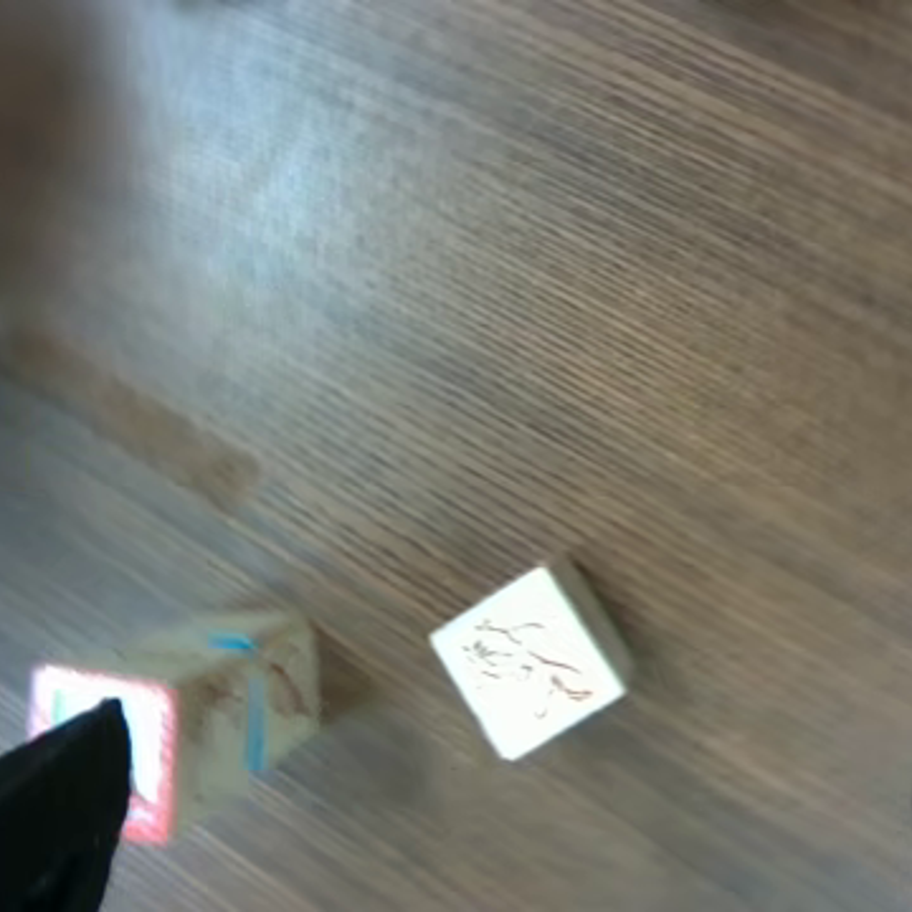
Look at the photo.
- the cube seen at (x=535, y=657) z distance from camera: 0.167 metres
- the cube seen at (x=535, y=657) lateral position vs fingertips: right: 0.002 metres
